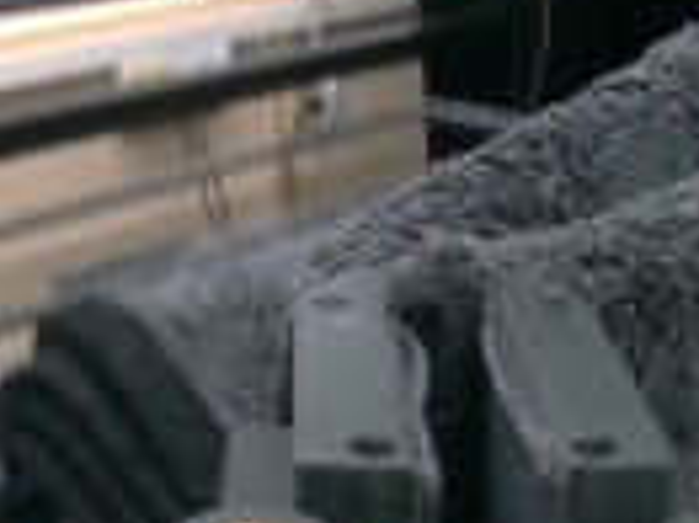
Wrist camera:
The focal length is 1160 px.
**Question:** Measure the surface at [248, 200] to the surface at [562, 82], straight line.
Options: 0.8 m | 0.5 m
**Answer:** 0.5 m

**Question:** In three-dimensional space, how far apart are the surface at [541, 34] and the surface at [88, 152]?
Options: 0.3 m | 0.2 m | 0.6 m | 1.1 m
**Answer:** 0.6 m

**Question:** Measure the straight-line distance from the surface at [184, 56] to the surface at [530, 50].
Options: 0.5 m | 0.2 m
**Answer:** 0.5 m

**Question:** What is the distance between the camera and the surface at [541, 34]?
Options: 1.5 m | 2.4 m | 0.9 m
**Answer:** 1.5 m

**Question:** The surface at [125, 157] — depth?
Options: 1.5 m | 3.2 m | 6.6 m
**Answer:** 1.5 m

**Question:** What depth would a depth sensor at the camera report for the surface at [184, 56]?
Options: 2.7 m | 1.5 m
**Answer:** 1.5 m

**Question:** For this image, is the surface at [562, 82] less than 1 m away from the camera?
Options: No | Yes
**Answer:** No

